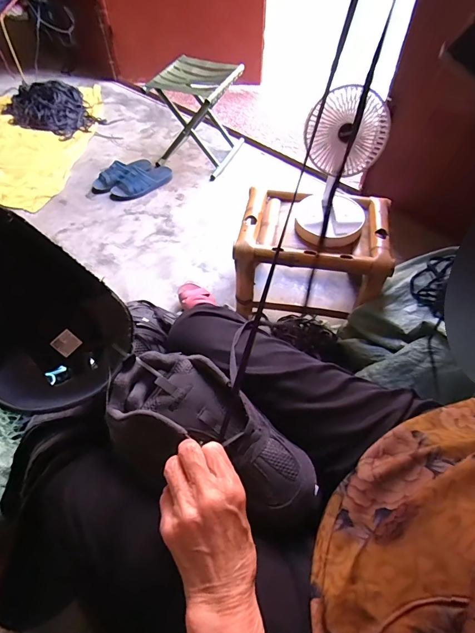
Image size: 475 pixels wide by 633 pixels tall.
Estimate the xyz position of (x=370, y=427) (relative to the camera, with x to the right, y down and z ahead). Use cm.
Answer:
(15.0, 12.5, 40.5)

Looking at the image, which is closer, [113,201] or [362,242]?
[362,242]

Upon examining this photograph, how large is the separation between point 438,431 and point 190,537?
269 mm

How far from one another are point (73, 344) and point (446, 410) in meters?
0.440

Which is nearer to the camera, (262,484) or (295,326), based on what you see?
(262,484)

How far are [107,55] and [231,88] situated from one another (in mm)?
680

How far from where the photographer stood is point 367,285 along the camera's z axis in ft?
2.757

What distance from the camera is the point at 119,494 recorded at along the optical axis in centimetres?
37.1

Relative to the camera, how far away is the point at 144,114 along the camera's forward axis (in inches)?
69.30

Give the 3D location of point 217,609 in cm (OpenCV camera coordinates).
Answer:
(-1.5, 21.8, 26.7)

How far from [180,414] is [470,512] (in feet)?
0.862

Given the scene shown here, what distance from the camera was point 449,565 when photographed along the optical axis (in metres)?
0.260

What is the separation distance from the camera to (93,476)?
0.383 metres

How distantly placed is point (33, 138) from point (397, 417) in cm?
186.5

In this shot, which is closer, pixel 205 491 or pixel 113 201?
pixel 205 491

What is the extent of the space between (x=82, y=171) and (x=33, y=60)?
0.967 m

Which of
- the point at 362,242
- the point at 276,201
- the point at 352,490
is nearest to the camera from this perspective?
the point at 352,490

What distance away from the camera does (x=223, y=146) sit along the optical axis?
1.522 metres

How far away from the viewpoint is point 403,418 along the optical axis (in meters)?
0.415

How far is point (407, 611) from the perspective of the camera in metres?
0.260

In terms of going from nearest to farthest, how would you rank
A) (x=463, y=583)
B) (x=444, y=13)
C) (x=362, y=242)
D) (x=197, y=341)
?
1. (x=463, y=583)
2. (x=197, y=341)
3. (x=444, y=13)
4. (x=362, y=242)

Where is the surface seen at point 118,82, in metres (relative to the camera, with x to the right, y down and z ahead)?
(-0.647, -1.274, 1.958)

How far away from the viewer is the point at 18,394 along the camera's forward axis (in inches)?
15.31
